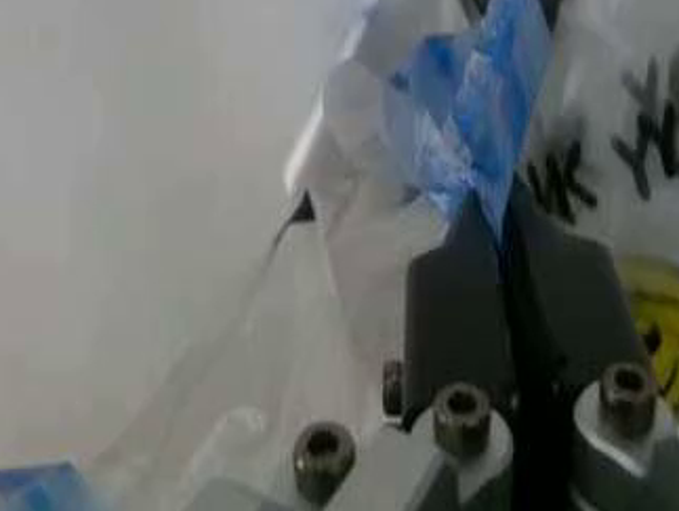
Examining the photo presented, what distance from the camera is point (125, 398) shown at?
25.37 inches

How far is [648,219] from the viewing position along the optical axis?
0.338 meters

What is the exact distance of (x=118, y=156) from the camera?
0.566 metres

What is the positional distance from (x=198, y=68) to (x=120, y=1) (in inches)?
2.93

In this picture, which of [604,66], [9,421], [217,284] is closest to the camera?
[604,66]

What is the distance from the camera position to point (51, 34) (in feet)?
1.851

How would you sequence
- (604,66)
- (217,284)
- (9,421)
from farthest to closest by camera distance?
1. (9,421)
2. (217,284)
3. (604,66)

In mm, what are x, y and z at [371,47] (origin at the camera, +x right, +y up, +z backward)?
(19, 88, -384)

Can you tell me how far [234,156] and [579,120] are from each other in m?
0.261

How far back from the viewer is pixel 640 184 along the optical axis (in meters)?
0.337

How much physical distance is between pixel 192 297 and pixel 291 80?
174 millimetres

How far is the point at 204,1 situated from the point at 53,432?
1.281 feet

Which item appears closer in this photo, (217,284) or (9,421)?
(217,284)

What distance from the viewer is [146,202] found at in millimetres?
566

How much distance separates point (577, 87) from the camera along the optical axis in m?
0.342

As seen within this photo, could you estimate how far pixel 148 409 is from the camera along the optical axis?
625 mm

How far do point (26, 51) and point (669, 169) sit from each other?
0.500m

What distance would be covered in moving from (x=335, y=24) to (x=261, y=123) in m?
0.083

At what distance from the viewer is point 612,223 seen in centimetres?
34.9

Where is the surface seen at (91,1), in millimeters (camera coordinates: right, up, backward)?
(-185, 145, -536)

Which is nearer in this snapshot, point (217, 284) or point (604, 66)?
point (604, 66)

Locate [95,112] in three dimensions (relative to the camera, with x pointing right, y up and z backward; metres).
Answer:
(-0.191, 0.086, -0.565)
